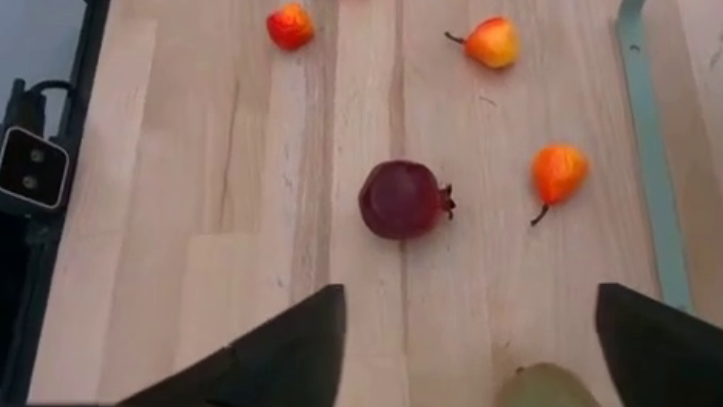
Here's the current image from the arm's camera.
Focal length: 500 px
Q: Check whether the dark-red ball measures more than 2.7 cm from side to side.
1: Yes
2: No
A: 1: Yes
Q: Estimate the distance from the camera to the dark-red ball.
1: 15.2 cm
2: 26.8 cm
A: 2: 26.8 cm
